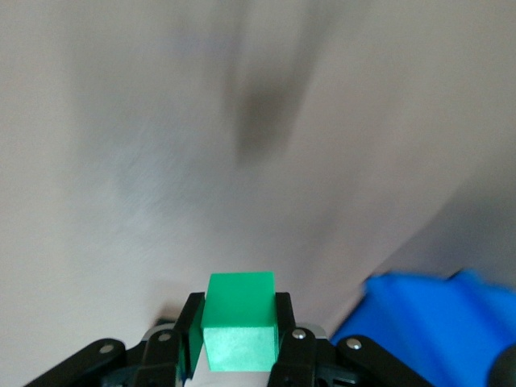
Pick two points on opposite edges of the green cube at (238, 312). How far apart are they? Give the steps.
Real size ~ 4.9 cm
Edges: (237, 272), (241, 370)
Size in the image = sqrt((241 - 237)**2 + (370 - 272)**2) = 98 px
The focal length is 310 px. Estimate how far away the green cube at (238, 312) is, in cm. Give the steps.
Distance from the camera = focal length * real size / size in the image = 310 * 4.9 / 98 = 15.5 cm
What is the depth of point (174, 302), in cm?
34.5
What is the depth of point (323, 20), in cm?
19.5
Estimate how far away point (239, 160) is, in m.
0.248
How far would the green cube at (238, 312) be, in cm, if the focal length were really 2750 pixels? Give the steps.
Distance from the camera = focal length * real size / size in the image = 2750 * 4.9 / 98 = 137.5 cm
